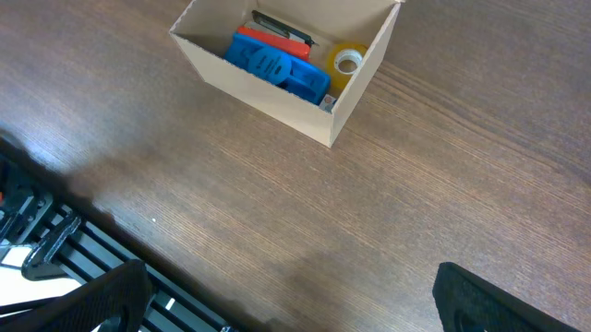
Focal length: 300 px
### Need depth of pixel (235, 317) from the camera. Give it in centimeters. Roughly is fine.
33 cm.

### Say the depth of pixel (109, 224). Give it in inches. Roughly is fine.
14 in.

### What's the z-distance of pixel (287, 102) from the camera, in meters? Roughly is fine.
0.30 m.

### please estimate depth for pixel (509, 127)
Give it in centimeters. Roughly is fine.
35 cm.

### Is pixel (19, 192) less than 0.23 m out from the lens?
No.

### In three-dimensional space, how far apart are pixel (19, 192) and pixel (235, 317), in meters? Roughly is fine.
0.30 m.

